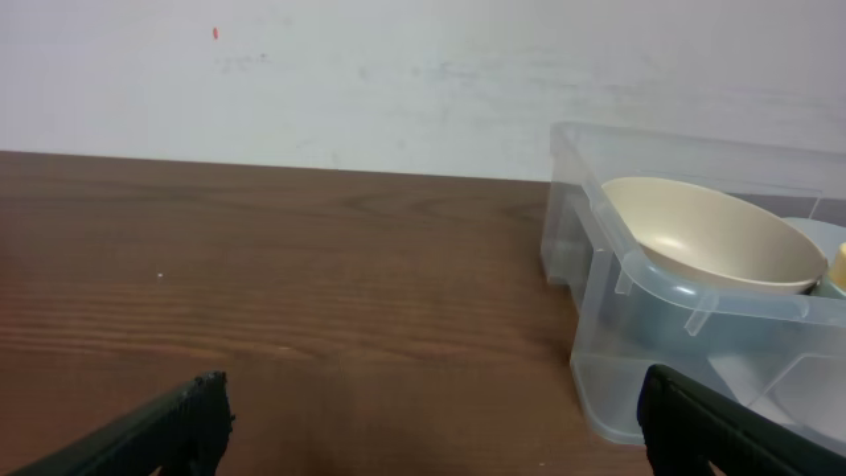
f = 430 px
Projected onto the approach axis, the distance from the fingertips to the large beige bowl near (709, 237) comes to 28.7 cm.
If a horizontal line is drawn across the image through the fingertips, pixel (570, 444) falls below it.
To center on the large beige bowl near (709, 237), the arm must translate right.
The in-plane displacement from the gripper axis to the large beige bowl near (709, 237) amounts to 26.3 cm right and 10.2 cm down.
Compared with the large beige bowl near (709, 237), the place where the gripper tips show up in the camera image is lower.
